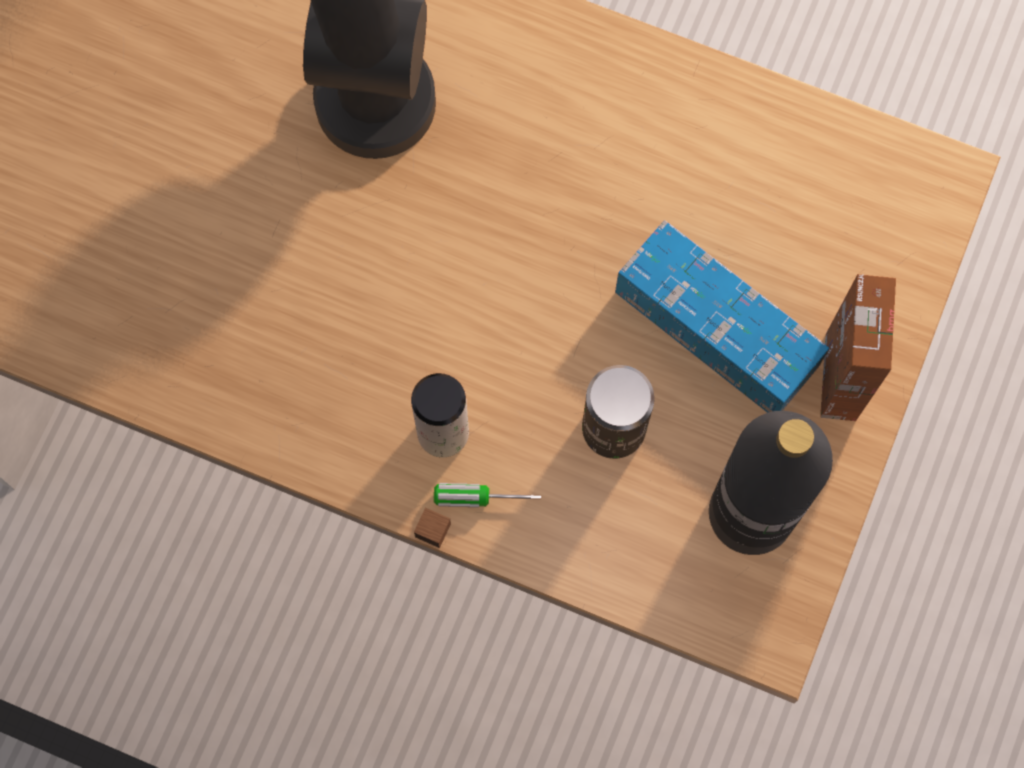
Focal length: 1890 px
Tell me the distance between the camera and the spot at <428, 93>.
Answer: 2.01 m
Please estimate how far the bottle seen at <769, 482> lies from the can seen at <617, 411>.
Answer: 0.21 m
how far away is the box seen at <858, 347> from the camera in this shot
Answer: 1.77 m
